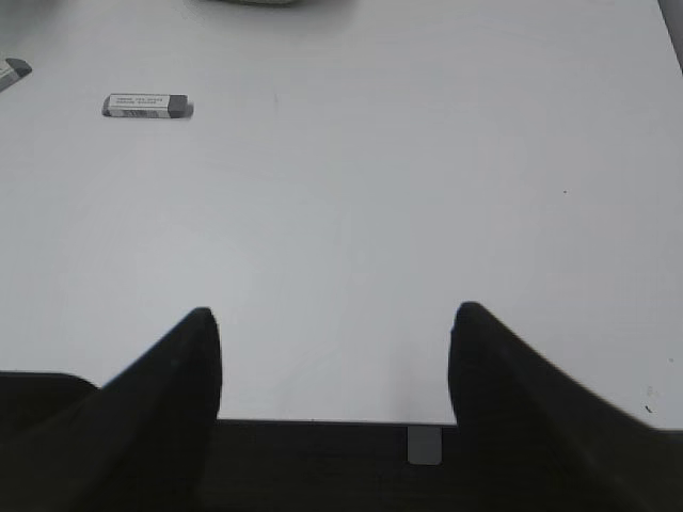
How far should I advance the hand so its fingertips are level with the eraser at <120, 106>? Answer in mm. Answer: 299 mm.
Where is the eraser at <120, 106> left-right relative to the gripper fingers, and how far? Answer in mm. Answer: Left: 155 mm.
